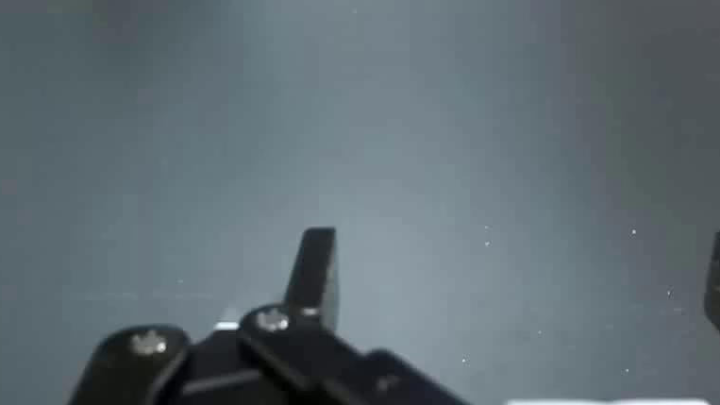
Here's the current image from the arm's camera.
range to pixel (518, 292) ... 54.9 cm
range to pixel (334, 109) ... 52.4 cm
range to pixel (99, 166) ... 52.2 cm
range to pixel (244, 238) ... 53.3 cm
